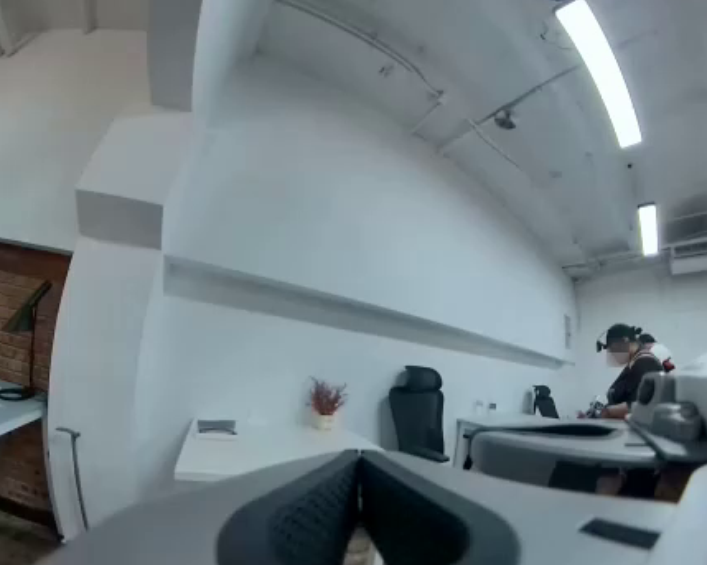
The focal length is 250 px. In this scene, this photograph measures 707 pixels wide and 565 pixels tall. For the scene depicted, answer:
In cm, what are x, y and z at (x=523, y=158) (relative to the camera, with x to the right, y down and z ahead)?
(158.8, -124.9, 204.7)

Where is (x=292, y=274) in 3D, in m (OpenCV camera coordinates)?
(-0.297, -0.044, 1.209)

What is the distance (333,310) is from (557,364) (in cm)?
385.0

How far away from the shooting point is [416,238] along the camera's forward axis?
5.662ft

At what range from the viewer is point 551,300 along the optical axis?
296.4 cm

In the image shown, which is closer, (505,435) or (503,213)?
(505,435)

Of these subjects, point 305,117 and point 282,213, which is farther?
point 305,117

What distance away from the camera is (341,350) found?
4.603 feet

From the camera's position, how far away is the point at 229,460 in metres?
0.601

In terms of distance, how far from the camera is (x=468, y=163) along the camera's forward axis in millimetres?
2290

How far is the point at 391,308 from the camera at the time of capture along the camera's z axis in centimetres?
146.3

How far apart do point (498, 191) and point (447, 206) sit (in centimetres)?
103.8

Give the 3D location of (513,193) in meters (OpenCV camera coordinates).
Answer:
(1.764, -1.061, 2.495)

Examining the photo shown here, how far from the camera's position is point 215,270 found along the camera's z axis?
3.675 ft

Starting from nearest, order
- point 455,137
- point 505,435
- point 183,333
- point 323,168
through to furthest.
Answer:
point 505,435, point 183,333, point 323,168, point 455,137

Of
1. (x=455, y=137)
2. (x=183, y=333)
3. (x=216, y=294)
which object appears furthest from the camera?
(x=455, y=137)

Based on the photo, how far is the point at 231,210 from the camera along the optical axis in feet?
3.722

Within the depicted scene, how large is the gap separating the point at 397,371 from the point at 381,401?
23.0cm

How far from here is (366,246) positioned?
148.1 centimetres

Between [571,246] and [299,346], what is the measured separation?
13.363 ft

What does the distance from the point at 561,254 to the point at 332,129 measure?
12.670 feet

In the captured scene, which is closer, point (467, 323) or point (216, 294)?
point (216, 294)

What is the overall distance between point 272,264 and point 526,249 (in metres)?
3.056
